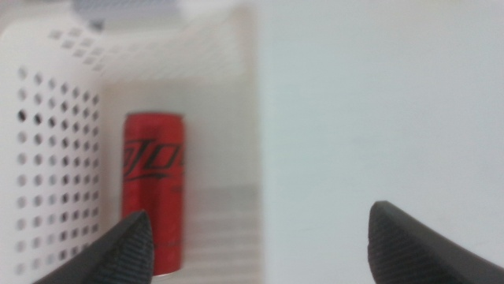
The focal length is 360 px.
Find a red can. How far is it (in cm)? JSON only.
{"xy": [153, 189], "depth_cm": 30.8}
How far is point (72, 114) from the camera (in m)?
0.31
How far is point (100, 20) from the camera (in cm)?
24.8
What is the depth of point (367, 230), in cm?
34.8
